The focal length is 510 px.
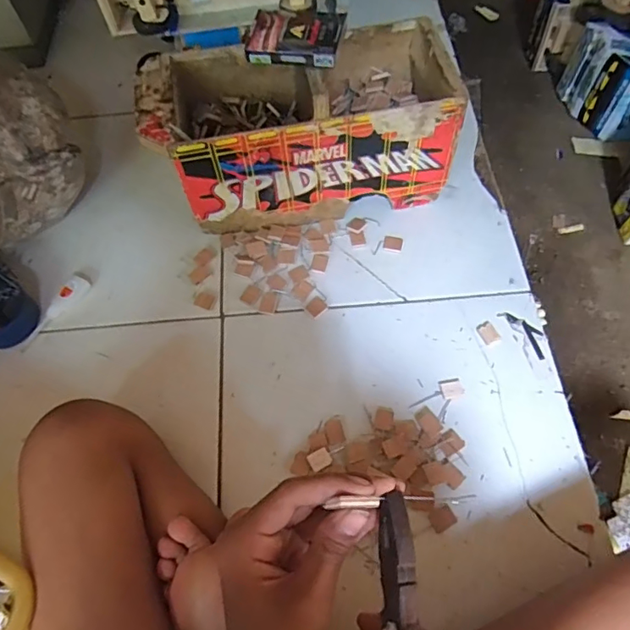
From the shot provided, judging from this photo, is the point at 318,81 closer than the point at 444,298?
Yes

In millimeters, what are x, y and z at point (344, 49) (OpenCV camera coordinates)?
(38, -344, 660)

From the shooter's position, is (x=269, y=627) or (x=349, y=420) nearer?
(x=269, y=627)

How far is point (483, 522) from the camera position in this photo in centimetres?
52.5

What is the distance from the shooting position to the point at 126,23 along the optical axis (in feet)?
2.272

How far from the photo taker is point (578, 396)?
70.8 cm

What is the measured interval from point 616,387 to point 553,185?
1.197 feet

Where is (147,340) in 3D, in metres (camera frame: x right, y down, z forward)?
(-0.209, 0.032, 0.638)

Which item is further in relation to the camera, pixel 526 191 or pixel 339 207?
pixel 526 191

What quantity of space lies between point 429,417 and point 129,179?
0.544 meters

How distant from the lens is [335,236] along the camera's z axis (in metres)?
0.698

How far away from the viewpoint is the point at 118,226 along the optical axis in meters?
0.720

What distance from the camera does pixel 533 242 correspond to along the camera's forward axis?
828 millimetres

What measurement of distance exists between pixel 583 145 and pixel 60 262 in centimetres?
90.5

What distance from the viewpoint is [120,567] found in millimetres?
422

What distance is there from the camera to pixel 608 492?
640 mm

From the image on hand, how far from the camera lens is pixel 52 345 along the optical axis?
640mm

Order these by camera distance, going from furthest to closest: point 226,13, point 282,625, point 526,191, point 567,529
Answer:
point 526,191, point 226,13, point 567,529, point 282,625

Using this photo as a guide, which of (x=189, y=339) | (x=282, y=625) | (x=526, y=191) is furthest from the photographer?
(x=526, y=191)

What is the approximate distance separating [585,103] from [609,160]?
4.48 inches

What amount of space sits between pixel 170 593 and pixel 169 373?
251 mm

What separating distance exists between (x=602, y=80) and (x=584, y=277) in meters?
0.382

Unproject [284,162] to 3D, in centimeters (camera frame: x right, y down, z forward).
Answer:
(-3.7, -18.1, 60.3)
